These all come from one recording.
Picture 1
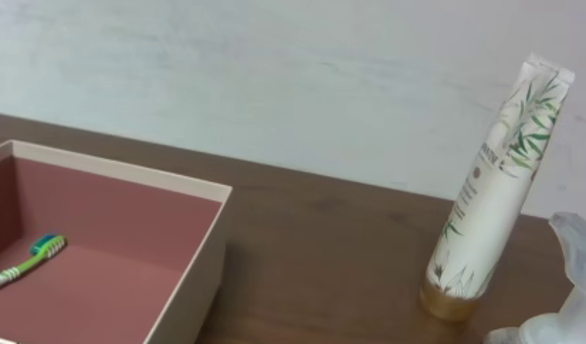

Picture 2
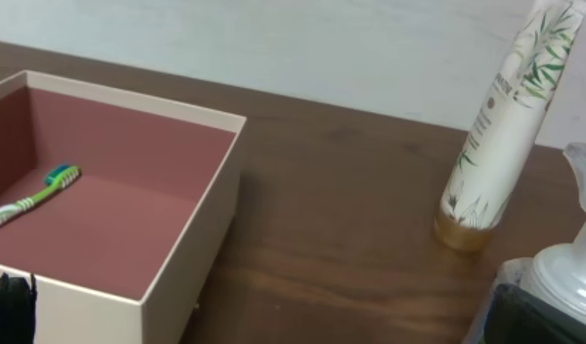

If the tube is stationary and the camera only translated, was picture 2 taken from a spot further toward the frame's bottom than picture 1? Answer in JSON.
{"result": "yes"}
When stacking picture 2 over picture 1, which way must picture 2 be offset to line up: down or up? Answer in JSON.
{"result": "down"}
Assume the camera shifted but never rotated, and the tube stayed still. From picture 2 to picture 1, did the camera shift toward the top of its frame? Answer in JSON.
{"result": "yes"}
